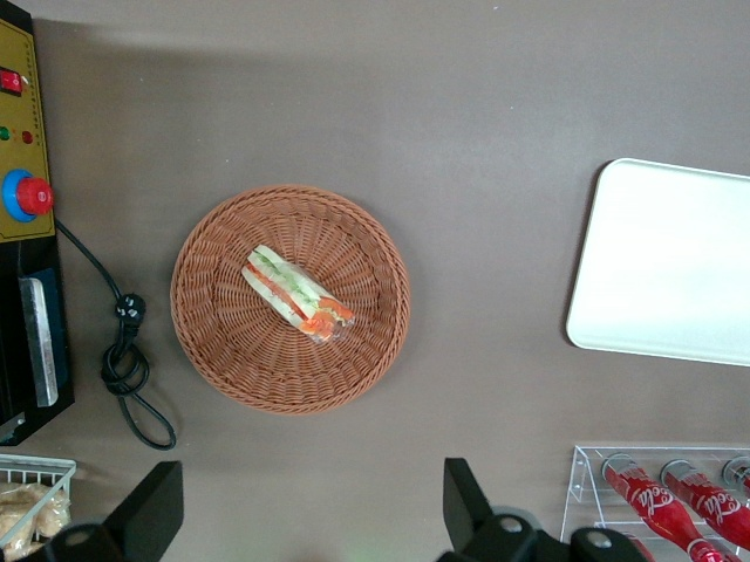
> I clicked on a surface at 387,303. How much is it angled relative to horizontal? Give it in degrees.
45°
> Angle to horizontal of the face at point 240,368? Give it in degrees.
47°
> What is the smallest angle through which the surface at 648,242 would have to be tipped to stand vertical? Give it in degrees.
90°
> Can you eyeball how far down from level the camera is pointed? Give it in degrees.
81°
